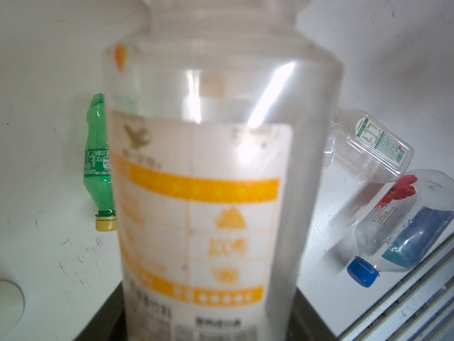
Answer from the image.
If a hook dragged the blue-capped bottle at <403, 225> horizontally until it lined up with the picture's centre, would it move right or left?
Answer: left
From the camera's view, a person staring at the blue-capped bottle at <403, 225> hears 'look at the yellow cap at <104, 222>'. Which way do they turn, right or left?
Answer: left
